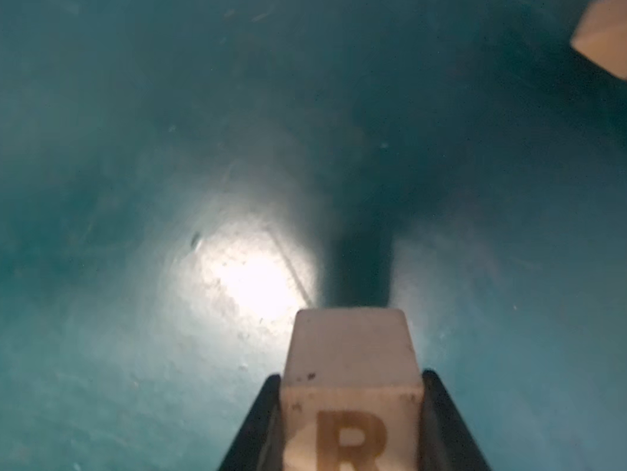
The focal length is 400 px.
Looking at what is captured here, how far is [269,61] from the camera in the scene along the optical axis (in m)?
0.11

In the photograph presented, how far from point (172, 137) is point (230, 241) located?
34mm

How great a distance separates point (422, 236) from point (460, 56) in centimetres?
5.1

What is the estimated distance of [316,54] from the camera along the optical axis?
0.351ft

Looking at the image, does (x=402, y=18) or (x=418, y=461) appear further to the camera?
(x=402, y=18)

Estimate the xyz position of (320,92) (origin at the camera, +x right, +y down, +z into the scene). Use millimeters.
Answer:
(2, -38, 110)

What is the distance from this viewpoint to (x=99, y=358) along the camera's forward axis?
143 mm

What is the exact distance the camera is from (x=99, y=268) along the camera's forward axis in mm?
132

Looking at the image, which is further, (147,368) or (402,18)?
(147,368)

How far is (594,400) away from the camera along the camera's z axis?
0.14 meters

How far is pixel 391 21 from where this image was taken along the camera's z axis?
0.338 feet

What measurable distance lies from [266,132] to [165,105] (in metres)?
0.03

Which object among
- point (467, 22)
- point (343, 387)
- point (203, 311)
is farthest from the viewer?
point (203, 311)

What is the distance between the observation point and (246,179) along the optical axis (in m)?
0.12

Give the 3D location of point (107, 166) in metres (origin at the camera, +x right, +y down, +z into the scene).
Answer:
(-0.061, -0.020, 0.121)

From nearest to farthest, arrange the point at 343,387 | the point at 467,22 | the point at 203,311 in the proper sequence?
the point at 343,387, the point at 467,22, the point at 203,311

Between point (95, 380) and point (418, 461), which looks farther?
point (95, 380)

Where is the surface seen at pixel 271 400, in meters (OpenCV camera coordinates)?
(-0.009, 0.032, 0.091)

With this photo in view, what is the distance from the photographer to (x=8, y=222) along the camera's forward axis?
129 mm

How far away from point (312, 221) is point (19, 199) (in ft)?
0.29

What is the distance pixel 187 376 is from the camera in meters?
0.14

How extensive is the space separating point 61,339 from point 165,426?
45mm

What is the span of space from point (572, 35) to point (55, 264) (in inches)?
6.61
